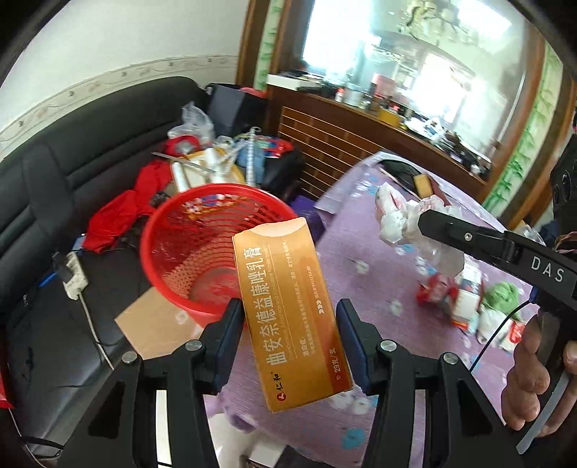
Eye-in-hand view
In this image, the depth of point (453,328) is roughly 10.3 in.
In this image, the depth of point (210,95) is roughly 34.8 in.
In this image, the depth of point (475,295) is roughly 8.9 in.
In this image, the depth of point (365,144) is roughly 34.4 in.
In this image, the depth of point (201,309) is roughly 7.6 in.
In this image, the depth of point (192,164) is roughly 29.9 in.
